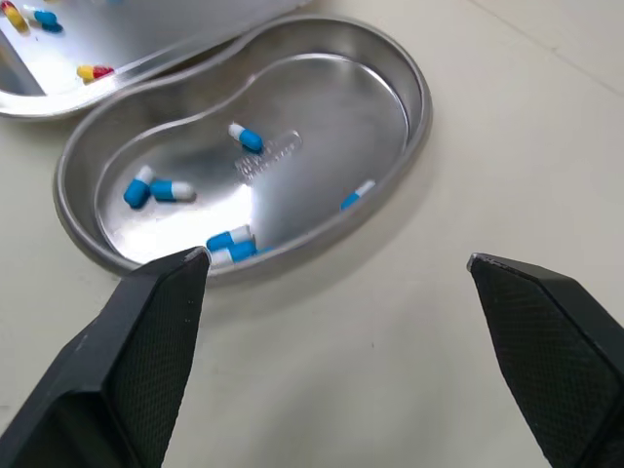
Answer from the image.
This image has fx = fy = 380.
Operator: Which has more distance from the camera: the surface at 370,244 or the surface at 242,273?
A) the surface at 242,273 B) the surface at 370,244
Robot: B
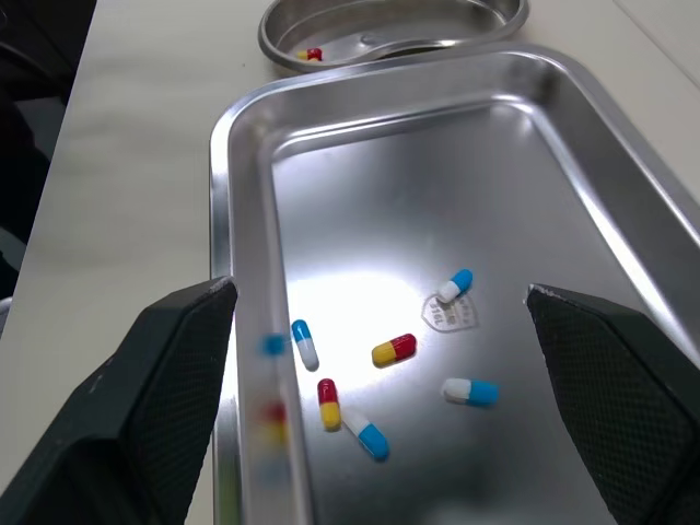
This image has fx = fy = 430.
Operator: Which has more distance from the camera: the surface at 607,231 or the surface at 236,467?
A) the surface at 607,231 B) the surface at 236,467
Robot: A
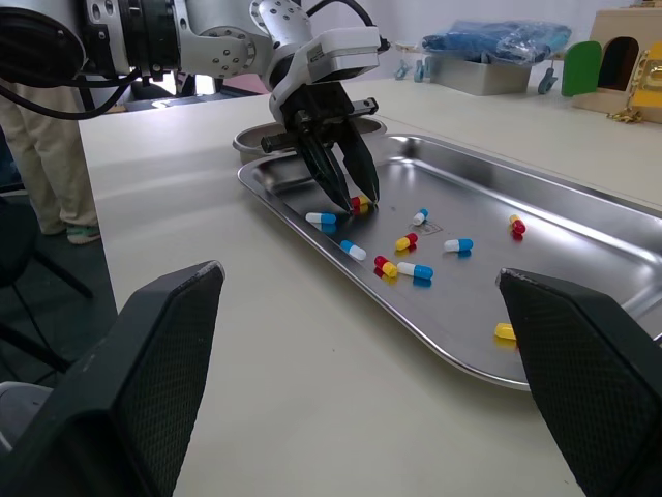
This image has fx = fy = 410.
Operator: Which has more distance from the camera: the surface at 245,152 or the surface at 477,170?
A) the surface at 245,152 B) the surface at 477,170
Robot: A
